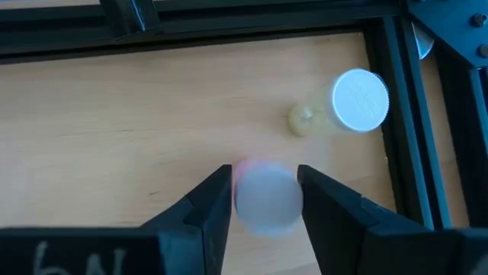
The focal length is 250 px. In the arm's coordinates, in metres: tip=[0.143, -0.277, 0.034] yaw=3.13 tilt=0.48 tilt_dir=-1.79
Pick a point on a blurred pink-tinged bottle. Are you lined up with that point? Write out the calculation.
Blurred pink-tinged bottle: at (265, 200)
Spot straight below the gripper: (266, 178)
Offset right in the image ≈ -0.003 m
Offset up in the image ≈ -0.008 m
Image right, in the arm's axes = (cos(yaw), sin(yaw)) = (cos(3.13), sin(3.13)) = (-1.000, 0.012)
Image up, in the arm's axes = (-sin(yaw), cos(yaw)) = (-0.012, -1.000)
Move = offset right × image right + offset up × image up = -0.003 × (-1.000, 0.012) + (-0.008) × (-0.012, -1.000) = (0.003, 0.008) m
Target = tip + move = (0.143, -0.277) + (0.003, 0.008) = (0.146, -0.269) m
Distance to move = √(0.003² + 0.008²) = 0.009 m
Lined up (within 0.02 m)? 0.009 < 0.02, so yes
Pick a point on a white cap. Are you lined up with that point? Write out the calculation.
White cap: at (358, 101)
Spot straight below the gripper: (266, 178)
Offset right in the image ≈ 0.037 m
Offset up in the image ≈ 0.032 m
Image right, in the arm's axes = (cos(yaw), sin(yaw)) = (cos(3.13), sin(3.13)) = (-1.000, 0.012)
Image up, in the arm's axes = (-sin(yaw), cos(yaw)) = (-0.012, -1.000)
Move = offset right × image right + offset up × image up = 0.037 × (-1.000, 0.012) + 0.032 × (-0.012, -1.000) = (-0.037, -0.032) m
Target = tip + move = (0.143, -0.277) + (-0.037, -0.032) = (0.106, -0.309) m
Distance to move = √((-0.037)² + (-0.032)²) = 0.049 m
Lined up (within 0.02 m)? 0.049 ≥ 0.02, so no
